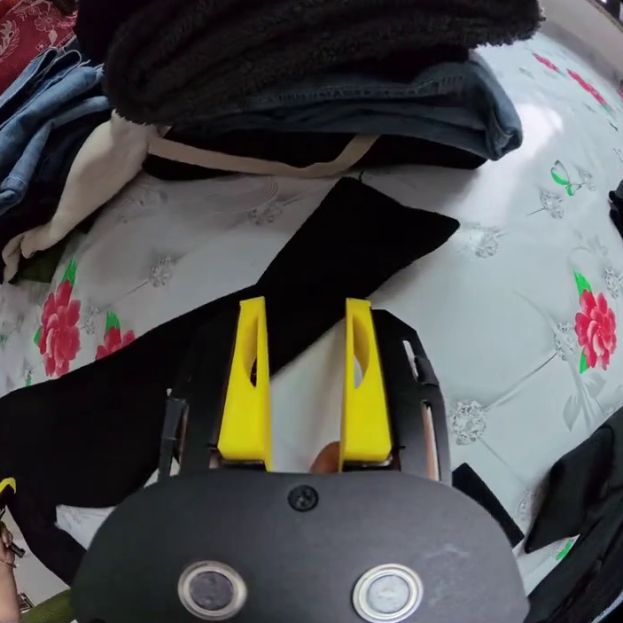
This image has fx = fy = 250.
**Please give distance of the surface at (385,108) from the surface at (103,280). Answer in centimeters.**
35.0cm

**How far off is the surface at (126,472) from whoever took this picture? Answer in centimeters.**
17.5cm

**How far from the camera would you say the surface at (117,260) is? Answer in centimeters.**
24.2cm

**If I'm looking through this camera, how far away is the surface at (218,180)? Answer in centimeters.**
24.0cm

